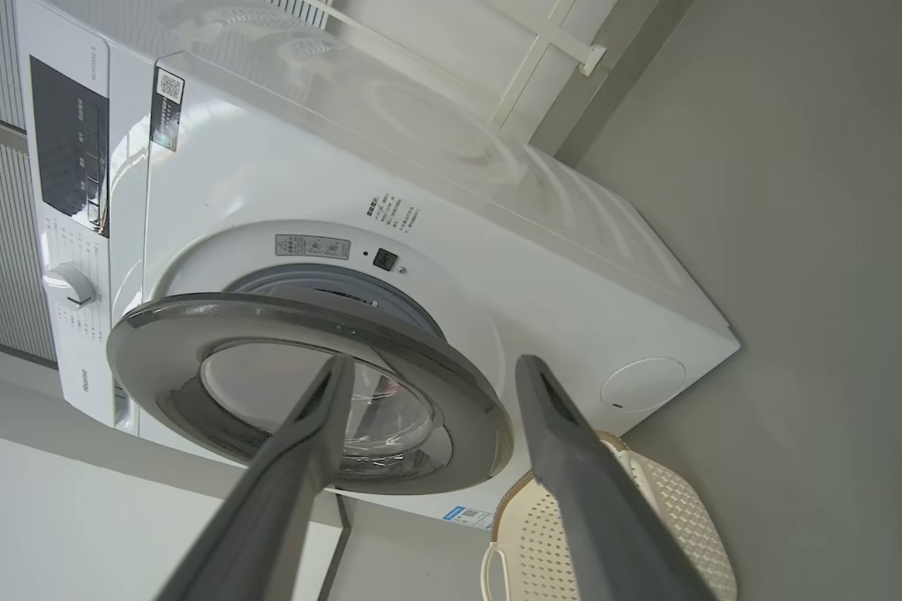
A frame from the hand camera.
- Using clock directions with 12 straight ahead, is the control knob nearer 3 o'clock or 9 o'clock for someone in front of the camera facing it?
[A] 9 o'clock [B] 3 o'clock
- [B] 3 o'clock
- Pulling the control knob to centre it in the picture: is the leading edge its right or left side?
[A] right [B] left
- [A] right
